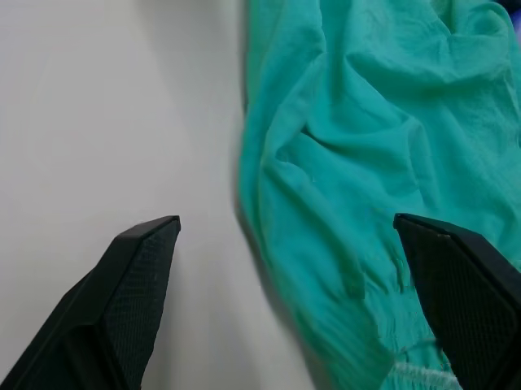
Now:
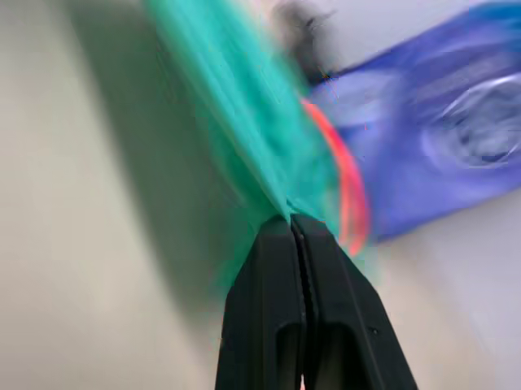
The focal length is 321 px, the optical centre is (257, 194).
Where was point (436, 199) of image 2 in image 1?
out of view
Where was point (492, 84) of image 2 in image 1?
out of view
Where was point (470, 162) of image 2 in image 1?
out of view
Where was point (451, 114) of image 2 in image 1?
out of view
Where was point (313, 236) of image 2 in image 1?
on the gripper
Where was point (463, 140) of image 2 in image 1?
out of view
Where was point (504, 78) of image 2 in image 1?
out of view
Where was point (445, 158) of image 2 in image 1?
out of view
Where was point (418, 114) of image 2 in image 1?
out of view
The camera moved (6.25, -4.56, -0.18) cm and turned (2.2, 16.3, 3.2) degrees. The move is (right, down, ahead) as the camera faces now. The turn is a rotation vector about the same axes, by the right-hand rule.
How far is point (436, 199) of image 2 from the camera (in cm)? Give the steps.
Same point in image 1: out of view, so can't triangulate
Estimated depth ≈ 37.9 cm
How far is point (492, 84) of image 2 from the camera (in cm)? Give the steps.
Same point in image 1: out of view, so can't triangulate
Estimated depth ≈ 38.2 cm
